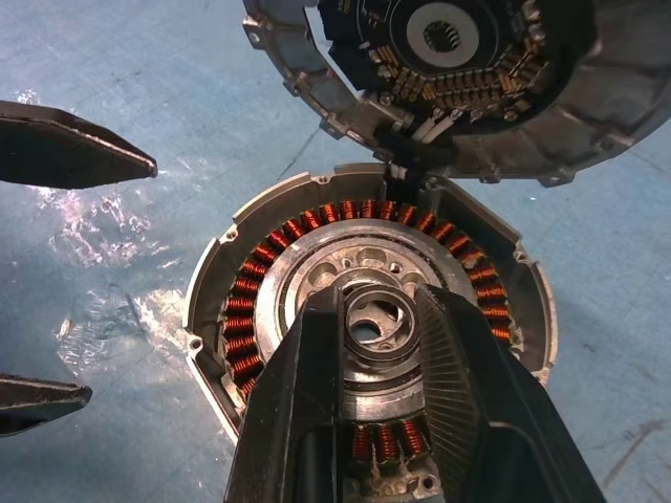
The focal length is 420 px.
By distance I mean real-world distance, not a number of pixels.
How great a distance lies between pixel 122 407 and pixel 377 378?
86 millimetres

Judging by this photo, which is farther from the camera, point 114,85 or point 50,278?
point 114,85

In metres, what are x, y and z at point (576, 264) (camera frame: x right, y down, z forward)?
(0.092, 0.004, 0.154)

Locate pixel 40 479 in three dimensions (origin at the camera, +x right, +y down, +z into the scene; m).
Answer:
(-0.087, 0.068, 0.123)

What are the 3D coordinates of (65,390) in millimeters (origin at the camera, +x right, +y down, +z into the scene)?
(-62, 32, 96)

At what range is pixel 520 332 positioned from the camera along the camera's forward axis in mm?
114

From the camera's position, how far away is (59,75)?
0.234 metres

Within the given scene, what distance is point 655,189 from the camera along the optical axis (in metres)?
0.173

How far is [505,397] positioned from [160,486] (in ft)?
0.346

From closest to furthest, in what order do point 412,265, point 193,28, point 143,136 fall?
point 412,265 → point 143,136 → point 193,28

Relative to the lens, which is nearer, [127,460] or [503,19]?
[503,19]

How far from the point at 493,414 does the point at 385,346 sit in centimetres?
5.0

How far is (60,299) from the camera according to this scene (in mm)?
155

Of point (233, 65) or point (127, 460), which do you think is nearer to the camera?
point (127, 460)

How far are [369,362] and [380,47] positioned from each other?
79 mm

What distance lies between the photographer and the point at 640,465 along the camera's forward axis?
0.383ft

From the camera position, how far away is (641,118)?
81 millimetres

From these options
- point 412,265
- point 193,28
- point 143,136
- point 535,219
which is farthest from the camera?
point 193,28

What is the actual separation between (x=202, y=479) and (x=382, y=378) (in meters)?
0.061

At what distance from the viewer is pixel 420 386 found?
10.6cm

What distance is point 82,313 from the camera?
151 mm

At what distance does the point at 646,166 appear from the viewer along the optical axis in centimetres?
18.1

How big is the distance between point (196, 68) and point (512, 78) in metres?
0.187
